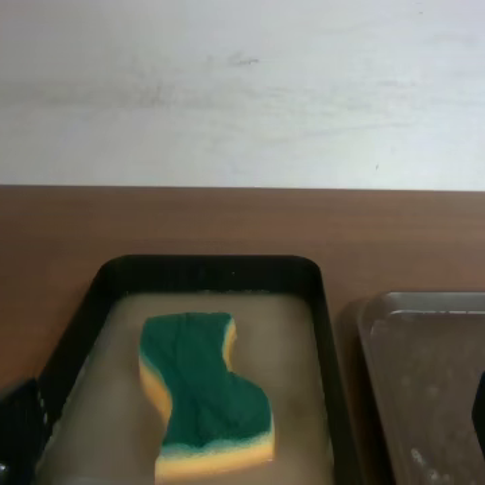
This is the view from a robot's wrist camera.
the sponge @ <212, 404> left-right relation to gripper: left
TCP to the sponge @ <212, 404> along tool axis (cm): 12.2
